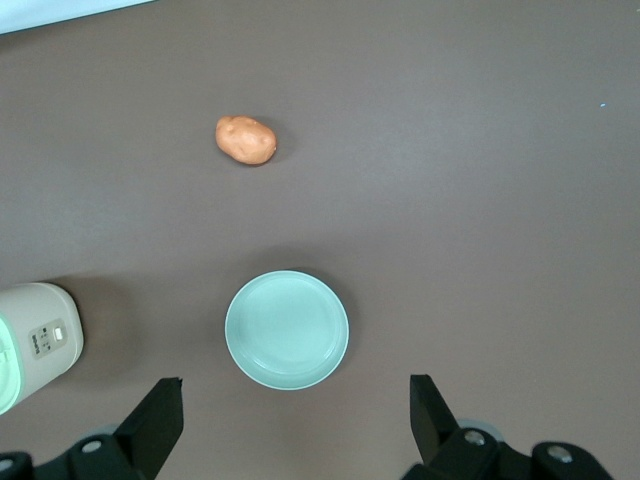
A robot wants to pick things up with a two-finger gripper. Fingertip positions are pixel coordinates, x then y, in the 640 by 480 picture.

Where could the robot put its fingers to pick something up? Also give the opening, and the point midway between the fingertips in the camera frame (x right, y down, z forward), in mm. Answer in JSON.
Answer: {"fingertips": [[235, 166], [258, 115]], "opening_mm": 84, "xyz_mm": [-117, -151, 582]}

